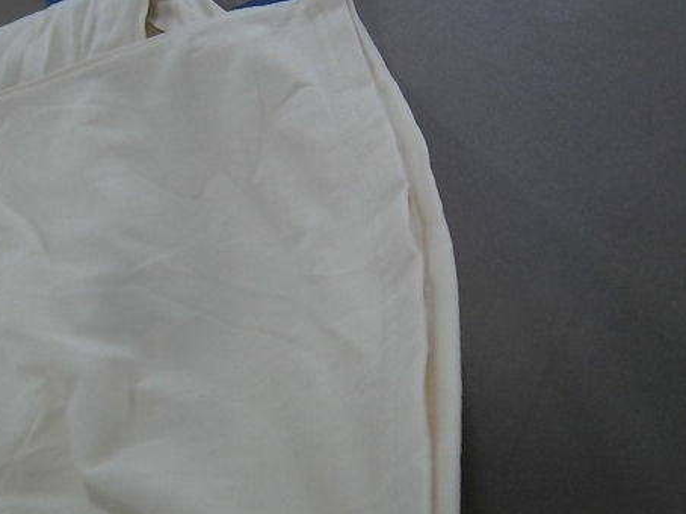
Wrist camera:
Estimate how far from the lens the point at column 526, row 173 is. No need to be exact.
About 30 centimeters.
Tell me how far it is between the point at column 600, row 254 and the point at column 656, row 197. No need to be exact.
About 3 centimeters.
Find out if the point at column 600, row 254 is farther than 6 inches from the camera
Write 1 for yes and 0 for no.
1
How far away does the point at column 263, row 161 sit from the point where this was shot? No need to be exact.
About 32 centimeters.
